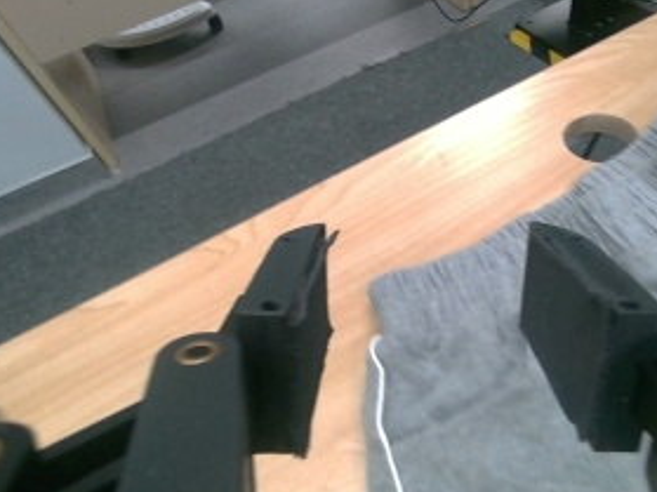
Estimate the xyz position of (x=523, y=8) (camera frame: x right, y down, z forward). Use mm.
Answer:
(586, -715, 1466)

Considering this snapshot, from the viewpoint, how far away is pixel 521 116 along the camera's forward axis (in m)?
0.365

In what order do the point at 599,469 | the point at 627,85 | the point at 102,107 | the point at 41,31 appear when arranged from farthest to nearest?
the point at 102,107, the point at 41,31, the point at 627,85, the point at 599,469

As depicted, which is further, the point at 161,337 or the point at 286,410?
the point at 161,337

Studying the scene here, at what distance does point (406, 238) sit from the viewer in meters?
0.323

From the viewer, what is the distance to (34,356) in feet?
1.113

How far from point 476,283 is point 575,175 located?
11.6 cm

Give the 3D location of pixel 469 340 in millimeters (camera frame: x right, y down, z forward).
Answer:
(71, 47, 250)

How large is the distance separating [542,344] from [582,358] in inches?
0.66

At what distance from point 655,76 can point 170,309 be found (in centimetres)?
38.4

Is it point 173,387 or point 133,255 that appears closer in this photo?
point 173,387

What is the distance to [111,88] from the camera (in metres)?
1.712

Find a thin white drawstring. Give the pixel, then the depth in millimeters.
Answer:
(380, 413), 239 millimeters

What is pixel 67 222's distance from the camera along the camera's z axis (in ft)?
4.475

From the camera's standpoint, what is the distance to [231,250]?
35.4 centimetres

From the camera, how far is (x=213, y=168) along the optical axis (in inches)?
53.21

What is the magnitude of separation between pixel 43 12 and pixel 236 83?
1.742ft

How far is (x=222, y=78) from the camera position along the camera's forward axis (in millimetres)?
1597
